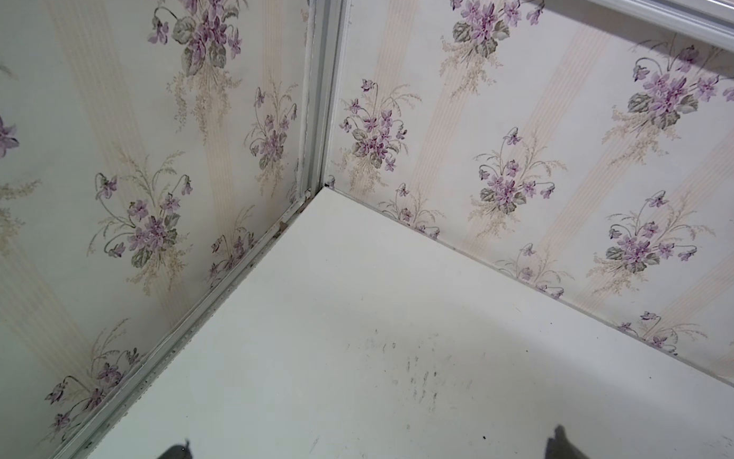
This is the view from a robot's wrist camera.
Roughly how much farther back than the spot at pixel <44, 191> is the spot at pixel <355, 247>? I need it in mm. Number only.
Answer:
309
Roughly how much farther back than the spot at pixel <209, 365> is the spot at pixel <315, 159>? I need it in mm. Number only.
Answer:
237
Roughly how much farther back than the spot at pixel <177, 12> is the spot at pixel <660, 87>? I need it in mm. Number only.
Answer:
117
